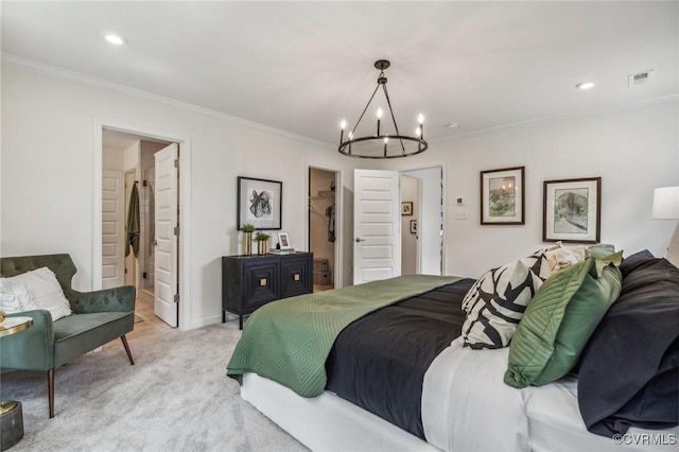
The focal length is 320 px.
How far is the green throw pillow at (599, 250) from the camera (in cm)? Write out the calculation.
Edges: (586, 250), (615, 250)
Physical size ~ 22.2 cm
Size in pixels = 615 - 586 = 29 px
Depth = focal length * physical size / size in pixels = 320 * 22.2 / 29 = 245.0 cm
